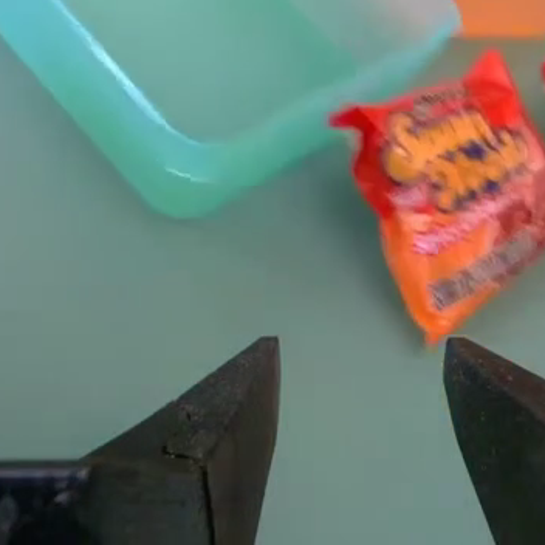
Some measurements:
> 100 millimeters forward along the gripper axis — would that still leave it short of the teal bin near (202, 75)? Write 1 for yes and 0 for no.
1
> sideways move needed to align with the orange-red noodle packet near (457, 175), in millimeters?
56 right
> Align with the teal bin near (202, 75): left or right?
left
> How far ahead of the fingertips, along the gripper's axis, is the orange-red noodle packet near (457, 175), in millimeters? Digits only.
145
